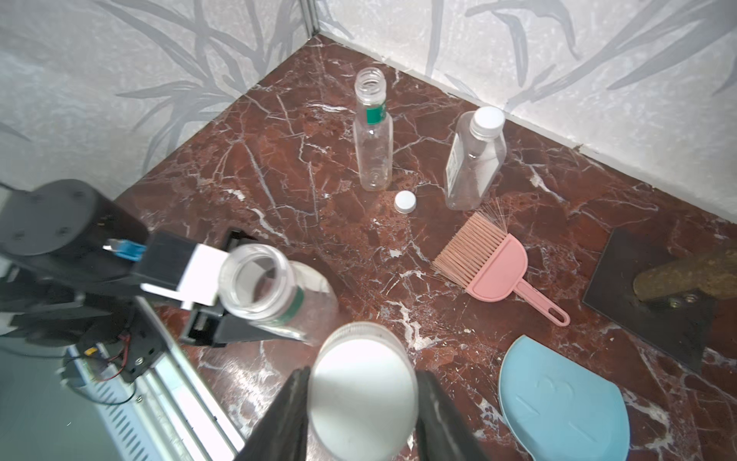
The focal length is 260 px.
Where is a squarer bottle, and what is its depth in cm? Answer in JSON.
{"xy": [477, 156], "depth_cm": 35.8}
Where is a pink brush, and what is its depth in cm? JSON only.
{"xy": [490, 264], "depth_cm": 42.0}
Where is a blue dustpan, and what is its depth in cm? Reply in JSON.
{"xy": [562, 402], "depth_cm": 34.4}
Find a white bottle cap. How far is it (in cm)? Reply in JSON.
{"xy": [360, 398], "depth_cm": 9.0}
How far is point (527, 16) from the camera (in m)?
0.444
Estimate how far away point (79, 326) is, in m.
0.356
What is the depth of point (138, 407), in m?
0.391
